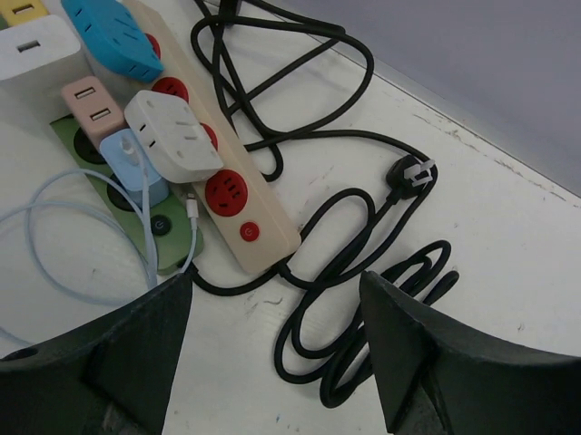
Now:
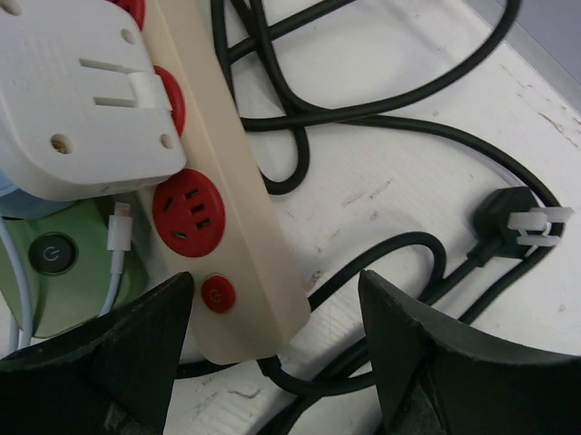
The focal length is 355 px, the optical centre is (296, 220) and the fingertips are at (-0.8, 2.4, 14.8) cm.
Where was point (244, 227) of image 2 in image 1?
[259, 193]
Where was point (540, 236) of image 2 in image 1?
[423, 178]
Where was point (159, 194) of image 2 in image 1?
[208, 186]
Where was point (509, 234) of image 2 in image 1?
[406, 182]
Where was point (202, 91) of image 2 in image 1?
[223, 130]
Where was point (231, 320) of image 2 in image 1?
[259, 243]
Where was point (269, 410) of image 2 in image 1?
[290, 309]
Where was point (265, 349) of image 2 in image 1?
[281, 253]
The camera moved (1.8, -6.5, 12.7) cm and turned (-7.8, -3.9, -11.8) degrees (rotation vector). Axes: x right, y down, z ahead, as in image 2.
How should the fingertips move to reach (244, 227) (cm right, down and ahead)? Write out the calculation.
Match in image 1: (259, 193)
Lens distortion: small
With the camera's turn undone = (259, 193) rotated by (7.8, 3.9, 11.8) degrees = (294, 139)
Parallax in y = 139 - 227 = -88 px
Pixels from centre = 139 - 220 = -81 px
Depth = (focal length * move down - pixels from centre * move ahead) / parallax = (355 * (-6.5) - (-81) * 12.7) / (-88) = (-2307.5 - (-1028.7)) / (-88) = -1278.8 / (-88) = 14.5 cm
Right of the camera = (x - centre x) * depth / focal length = (244 - 296) * 14.5 / 355 = -2.1 cm
Down from the camera = (y - centre y) * depth / focal length = (227 - 220) * 14.5 / 355 = 0.3 cm
From the fingertips = (right, down, depth) - fingertips = (-2.1, 0.3, 14.5) - (-0.8, 2.4, 14.8) = (-1.3, -2.1, -0.3) cm
Is that point where the fingertips would close? maybe
